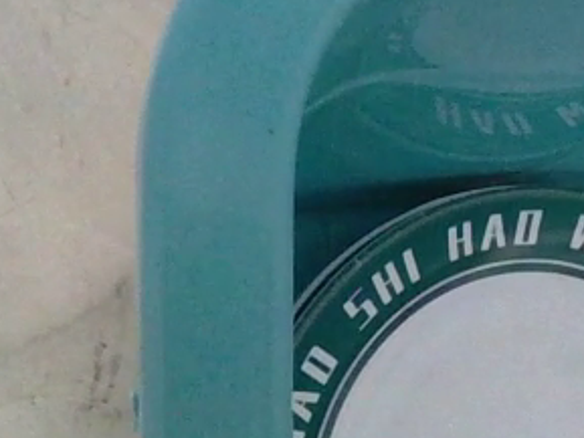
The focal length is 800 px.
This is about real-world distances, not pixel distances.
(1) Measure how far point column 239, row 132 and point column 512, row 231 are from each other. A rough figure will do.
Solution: 161 millimetres.
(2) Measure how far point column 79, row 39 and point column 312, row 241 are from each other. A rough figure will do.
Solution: 97 millimetres.
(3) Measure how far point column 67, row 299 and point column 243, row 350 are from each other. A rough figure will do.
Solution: 181 millimetres.
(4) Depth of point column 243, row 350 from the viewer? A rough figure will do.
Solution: 78 millimetres.
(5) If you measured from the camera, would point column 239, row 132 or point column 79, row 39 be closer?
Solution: Point column 239, row 132.
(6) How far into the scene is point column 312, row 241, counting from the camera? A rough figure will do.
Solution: 233 millimetres.
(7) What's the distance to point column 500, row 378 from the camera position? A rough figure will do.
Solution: 227 millimetres.
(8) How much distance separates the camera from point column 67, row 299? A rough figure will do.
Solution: 246 millimetres.
